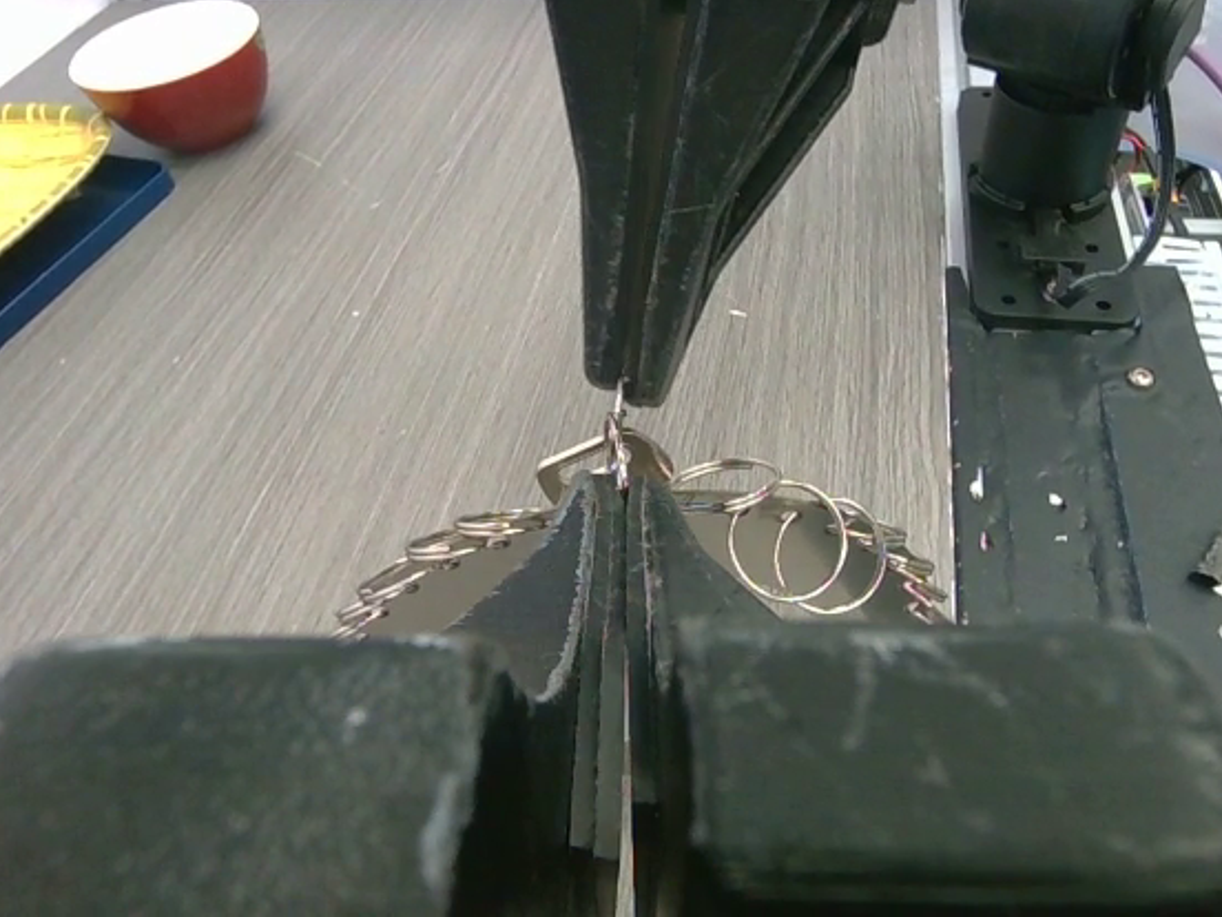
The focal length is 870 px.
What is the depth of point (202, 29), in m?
0.57
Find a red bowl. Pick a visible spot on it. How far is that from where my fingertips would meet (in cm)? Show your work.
Where the fingertips would meet: at (624, 496), depth ~ 14.9 cm
Red bowl: at (182, 85), depth ~ 50.9 cm
Ahead = object depth - fingertip depth = 50.9 - 14.9 = 36.0 cm
Right of the fingertips ~ -26.9 cm
Down from the fingertips ~ -19.8 cm
Total distance = sqrt(ahead**2 + right**2 + down**2) = sqrt(36.0**2 + (-26.9)**2 + (-19.8)**2) = 49.1 cm
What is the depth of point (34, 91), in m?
0.66
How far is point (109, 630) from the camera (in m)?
0.33
